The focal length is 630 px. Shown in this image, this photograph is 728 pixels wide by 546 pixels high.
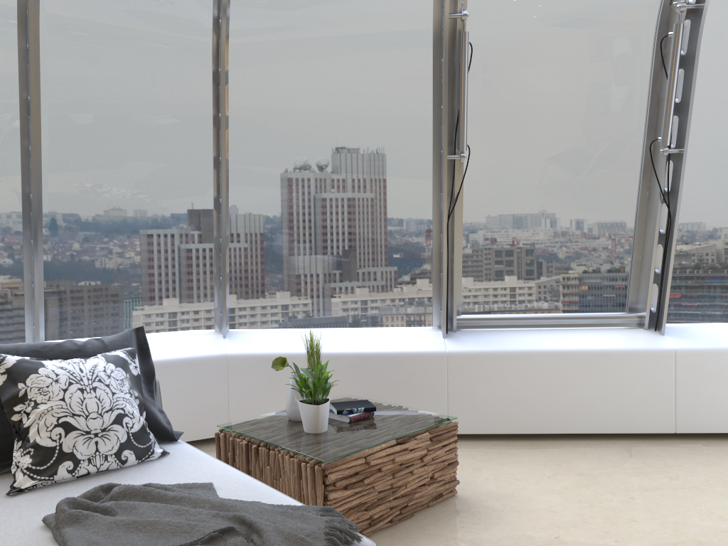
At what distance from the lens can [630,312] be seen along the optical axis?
4632 millimetres

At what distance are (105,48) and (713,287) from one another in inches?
179

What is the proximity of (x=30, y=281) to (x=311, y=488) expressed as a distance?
2.58 metres

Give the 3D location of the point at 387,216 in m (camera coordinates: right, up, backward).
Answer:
(0.17, 0.41, -4.62)

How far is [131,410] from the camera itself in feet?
8.84

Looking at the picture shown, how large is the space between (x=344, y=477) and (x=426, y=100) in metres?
2.65

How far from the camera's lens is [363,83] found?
14.2 ft

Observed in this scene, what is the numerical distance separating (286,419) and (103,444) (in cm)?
111

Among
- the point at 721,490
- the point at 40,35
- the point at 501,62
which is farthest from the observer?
the point at 501,62

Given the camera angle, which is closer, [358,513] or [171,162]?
[358,513]

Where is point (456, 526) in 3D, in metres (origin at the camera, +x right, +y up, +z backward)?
(0.45, -1.22, -3.03)

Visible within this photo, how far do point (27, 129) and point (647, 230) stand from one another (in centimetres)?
418

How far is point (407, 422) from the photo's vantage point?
3.33 meters

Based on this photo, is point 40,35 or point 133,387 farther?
point 40,35

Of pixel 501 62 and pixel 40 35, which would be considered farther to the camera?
pixel 501 62

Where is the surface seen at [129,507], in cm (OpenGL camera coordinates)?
(-77, -77, -208)

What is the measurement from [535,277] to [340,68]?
81.8 inches

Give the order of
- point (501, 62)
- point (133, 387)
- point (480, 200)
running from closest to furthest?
point (133, 387) → point (501, 62) → point (480, 200)

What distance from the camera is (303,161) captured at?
4.53 metres

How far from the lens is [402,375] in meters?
4.38

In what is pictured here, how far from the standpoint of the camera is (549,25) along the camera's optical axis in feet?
13.6

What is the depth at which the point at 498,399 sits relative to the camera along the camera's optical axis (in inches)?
171

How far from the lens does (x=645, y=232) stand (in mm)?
4516
